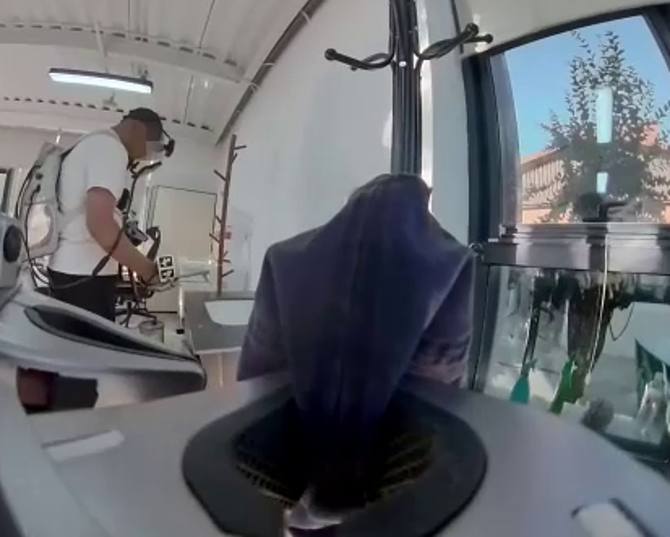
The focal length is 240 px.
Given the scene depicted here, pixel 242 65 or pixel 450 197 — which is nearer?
pixel 450 197

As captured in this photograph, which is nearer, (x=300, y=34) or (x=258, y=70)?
(x=300, y=34)

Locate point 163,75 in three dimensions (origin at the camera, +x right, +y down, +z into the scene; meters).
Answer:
(-1.991, -2.147, 1.973)

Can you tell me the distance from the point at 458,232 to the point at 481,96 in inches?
20.47

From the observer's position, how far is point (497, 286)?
784mm

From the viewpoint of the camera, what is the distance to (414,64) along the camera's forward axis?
31.2 cm

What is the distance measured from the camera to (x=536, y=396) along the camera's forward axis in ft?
2.177

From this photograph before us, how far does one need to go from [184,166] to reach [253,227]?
244.0 cm

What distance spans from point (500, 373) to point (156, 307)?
3.421 meters

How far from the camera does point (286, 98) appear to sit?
141.0 cm

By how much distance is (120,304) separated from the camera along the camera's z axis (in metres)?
2.313

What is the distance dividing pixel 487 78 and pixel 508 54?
0.457 ft

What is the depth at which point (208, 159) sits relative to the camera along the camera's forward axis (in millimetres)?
3224

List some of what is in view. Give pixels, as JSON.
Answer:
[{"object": "cloth", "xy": [364, 299]}]

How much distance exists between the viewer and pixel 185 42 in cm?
157.2

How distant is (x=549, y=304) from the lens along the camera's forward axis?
0.645 metres

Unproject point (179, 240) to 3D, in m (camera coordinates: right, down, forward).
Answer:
(-2.123, -0.347, 3.018)

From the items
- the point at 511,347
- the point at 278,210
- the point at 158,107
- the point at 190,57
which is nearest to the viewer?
the point at 511,347
